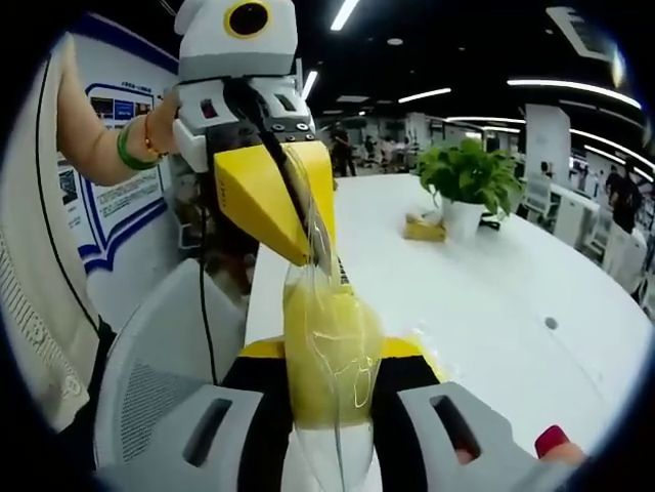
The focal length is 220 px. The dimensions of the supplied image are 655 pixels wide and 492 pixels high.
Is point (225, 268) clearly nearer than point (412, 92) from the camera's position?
Yes

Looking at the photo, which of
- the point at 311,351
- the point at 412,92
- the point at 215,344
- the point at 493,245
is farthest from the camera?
the point at 412,92

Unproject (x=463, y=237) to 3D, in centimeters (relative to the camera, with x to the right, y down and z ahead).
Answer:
(43.5, -1.6, 60.8)

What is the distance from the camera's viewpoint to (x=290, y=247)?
0.07 m

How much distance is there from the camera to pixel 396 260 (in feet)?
1.80

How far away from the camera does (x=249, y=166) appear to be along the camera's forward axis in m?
0.07

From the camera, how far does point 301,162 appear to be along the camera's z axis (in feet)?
0.26

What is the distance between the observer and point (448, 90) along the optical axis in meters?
3.46

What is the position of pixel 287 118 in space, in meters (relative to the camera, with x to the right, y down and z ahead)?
(-0.021, -0.061, 0.093)

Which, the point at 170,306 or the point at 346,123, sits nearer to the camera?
the point at 170,306

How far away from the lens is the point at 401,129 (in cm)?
480.9

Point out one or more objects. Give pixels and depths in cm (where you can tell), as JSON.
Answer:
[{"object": "tabletop", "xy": [491, 297], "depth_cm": 36.9}, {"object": "clear plastic bag", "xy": [325, 306]}, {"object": "silicone block", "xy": [328, 359], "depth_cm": 6.4}, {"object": "leafy green potted plant", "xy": [473, 176], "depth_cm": 50.2}]

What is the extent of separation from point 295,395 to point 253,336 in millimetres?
332

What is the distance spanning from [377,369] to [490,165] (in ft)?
2.20

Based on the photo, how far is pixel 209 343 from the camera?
28.2cm

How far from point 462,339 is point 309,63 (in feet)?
14.66

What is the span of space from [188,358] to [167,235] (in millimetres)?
1988

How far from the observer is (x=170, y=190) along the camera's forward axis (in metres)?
1.83
